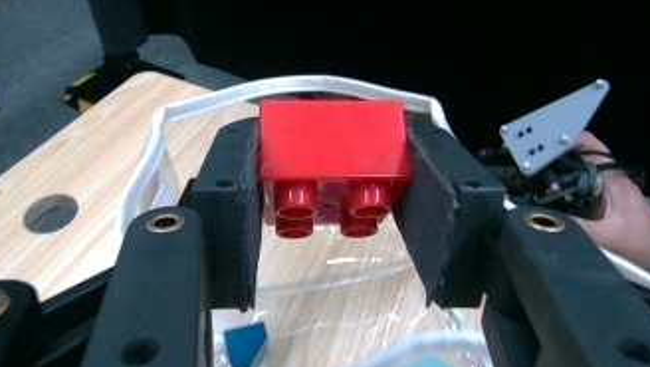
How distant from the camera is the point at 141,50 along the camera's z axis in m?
1.70

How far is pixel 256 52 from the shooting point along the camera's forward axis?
4.461ft

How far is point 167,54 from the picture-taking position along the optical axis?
5.511 feet

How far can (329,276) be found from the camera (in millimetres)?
397

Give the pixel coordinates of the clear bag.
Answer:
(181, 120)

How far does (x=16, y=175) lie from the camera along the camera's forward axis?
44.1 centimetres

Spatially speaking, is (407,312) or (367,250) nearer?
(407,312)

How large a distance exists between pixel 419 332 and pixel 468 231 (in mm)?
312

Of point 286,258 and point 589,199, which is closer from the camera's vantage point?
point 589,199

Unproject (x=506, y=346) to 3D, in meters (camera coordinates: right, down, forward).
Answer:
(0.030, 0.027, 0.073)

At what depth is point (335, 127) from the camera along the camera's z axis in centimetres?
10.8

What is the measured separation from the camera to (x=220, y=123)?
20.83 inches

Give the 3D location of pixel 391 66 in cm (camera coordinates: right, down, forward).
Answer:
(17.6, -31.2, 114.9)

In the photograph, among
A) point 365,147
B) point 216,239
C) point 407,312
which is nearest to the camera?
point 216,239

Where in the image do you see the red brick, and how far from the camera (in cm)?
(333, 157), 10.4 cm

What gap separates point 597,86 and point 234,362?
0.34 m

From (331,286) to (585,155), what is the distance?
0.24 meters

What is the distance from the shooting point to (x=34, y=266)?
0.37 meters

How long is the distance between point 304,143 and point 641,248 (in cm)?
36.8
